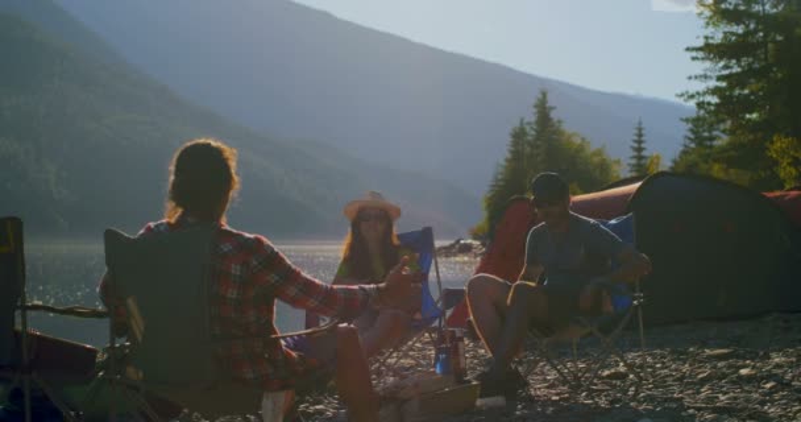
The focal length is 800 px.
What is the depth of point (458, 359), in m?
4.699
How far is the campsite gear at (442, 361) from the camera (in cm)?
469.1
